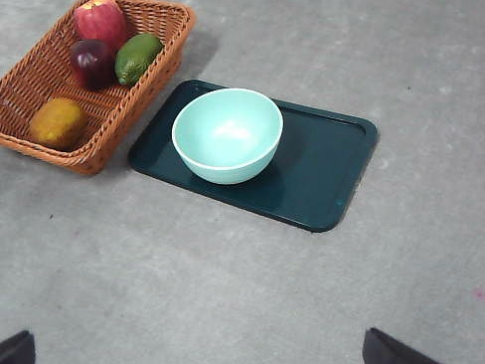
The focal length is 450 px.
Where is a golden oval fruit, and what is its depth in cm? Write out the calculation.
Location: (58, 123)
Edge pixels: (34, 115), (82, 131)
Span in pixels = sqrt((82 - 34)^2 + (131 - 115)^2) = 51 px
True span ≈ 5.9 cm
Depth = focal length * true span / span in pixels = 450 * 5.9 / 51 = 52.1 cm
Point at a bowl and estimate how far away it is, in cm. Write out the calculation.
Location: (228, 135)
Edge pixels: (176, 117), (276, 151)
Span in pixels = sqrt((276 - 176)^2 + (151 - 117)^2) = 106 px
True span ≈ 12.1 cm
Depth = focal length * true span / span in pixels = 450 * 12.1 / 106 = 51.4 cm
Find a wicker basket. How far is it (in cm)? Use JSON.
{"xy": [21, 92], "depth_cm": 59.6}
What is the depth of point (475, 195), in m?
0.461
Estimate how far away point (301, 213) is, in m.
0.477
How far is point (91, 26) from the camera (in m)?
0.609
